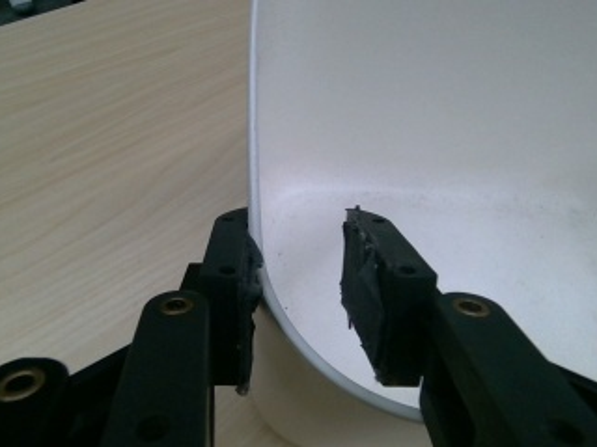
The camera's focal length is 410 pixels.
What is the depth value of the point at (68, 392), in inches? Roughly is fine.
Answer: 2 inches
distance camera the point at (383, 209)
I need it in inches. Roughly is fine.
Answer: 11 inches
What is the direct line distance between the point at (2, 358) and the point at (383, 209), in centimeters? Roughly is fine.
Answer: 23 centimeters
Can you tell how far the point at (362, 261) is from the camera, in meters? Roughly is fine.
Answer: 0.09 meters
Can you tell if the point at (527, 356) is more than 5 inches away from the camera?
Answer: no
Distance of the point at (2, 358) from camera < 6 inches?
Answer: no
